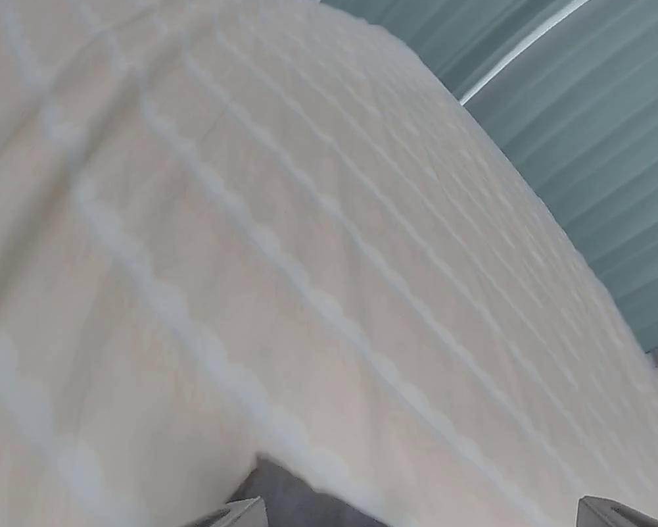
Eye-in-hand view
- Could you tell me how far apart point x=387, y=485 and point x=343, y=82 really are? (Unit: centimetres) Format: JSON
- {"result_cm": 49.0}
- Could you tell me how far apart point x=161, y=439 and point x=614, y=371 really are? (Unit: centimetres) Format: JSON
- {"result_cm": 74.6}
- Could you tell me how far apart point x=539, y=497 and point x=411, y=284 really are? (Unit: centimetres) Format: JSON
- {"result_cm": 21.7}
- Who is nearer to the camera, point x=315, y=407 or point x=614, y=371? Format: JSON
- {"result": "point x=315, y=407"}
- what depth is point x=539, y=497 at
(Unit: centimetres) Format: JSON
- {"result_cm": 20.2}
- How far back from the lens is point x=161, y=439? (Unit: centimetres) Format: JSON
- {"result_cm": 12.7}
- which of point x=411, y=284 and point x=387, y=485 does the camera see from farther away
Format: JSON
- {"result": "point x=411, y=284"}
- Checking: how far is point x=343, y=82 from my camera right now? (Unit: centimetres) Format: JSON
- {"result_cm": 47.3}
